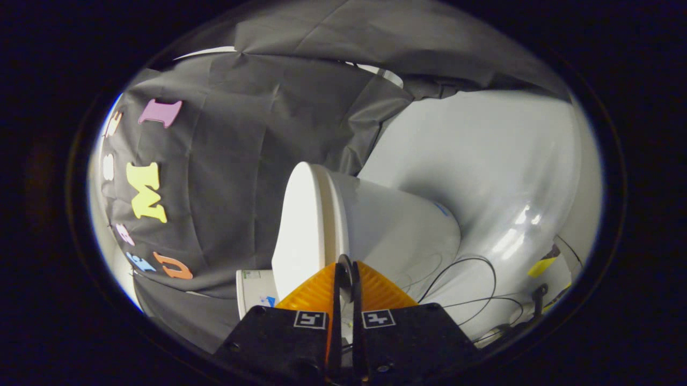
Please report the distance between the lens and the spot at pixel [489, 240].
34.1 centimeters.
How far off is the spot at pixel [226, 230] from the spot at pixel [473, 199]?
122.4 centimeters.
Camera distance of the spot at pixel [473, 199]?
41.7 centimeters.
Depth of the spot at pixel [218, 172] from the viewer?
71.5 centimeters.
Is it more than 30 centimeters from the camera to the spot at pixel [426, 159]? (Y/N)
Y.
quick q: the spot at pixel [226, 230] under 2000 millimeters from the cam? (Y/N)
Y.
